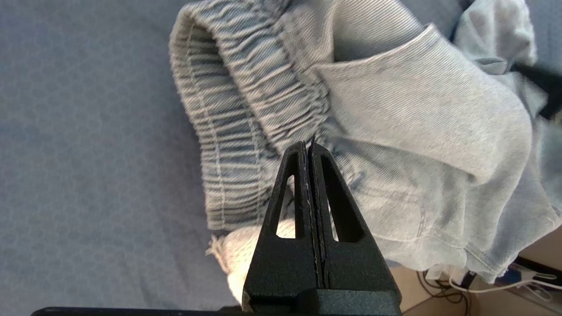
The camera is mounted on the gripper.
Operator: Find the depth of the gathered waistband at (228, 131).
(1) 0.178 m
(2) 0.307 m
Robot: 1
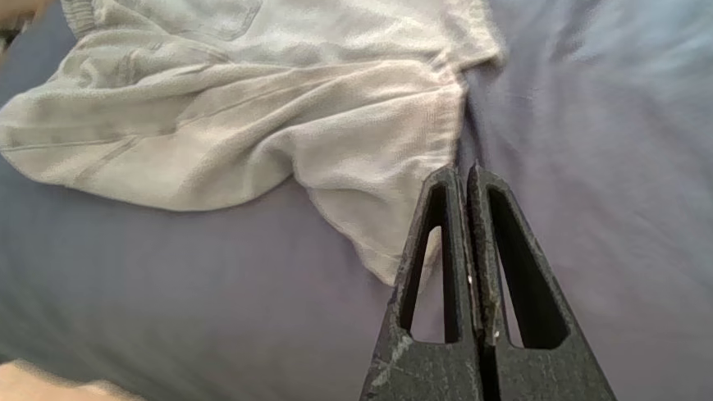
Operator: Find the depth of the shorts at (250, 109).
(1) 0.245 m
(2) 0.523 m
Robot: 2
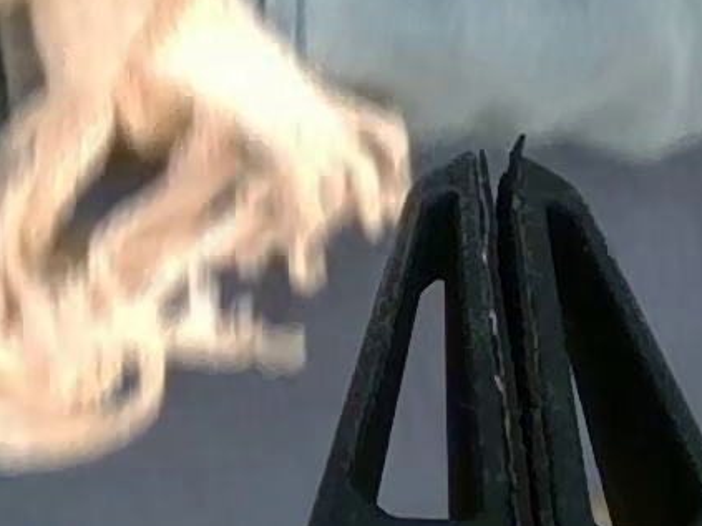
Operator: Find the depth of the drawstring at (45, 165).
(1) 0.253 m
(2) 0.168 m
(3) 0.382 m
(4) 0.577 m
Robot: 2
